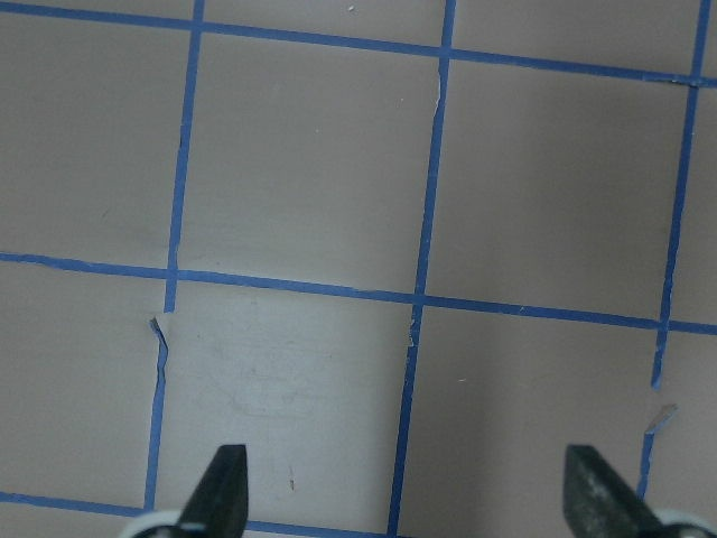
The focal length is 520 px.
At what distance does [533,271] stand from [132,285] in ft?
1.28

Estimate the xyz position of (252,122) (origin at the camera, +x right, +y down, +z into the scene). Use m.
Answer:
(-0.107, -0.140, 0.498)

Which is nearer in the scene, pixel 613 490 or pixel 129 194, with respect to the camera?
pixel 613 490

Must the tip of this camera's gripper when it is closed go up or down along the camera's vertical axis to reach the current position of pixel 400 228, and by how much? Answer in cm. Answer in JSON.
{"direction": "up", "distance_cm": 9.7}

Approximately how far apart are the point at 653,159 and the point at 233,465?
1.670ft

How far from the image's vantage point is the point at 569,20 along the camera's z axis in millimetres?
496

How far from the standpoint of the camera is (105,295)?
502mm

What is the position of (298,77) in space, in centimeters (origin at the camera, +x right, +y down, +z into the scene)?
(-6.2, -18.2, 49.7)

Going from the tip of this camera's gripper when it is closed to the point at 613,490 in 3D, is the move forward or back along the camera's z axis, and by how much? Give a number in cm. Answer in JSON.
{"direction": "back", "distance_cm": 4.2}

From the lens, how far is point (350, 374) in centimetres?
50.6

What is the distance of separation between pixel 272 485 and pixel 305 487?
0.105 ft

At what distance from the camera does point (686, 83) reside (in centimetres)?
49.9

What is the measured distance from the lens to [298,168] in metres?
0.50

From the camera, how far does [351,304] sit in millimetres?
503

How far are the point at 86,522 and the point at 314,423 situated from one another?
0.25 m

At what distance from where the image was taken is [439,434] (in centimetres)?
50.8

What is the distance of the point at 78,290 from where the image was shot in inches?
19.74

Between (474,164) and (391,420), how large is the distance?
262 mm

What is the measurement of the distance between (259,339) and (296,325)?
0.126ft

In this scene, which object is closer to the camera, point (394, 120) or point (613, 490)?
point (613, 490)

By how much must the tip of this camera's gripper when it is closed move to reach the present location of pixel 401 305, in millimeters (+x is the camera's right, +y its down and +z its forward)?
(25, -22, 343)

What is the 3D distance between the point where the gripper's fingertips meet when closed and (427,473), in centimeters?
38.0

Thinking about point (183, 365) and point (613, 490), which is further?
point (183, 365)

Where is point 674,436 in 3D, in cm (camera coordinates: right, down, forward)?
(30.8, 16.6, 51.0)

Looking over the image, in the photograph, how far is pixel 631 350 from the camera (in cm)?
50.7
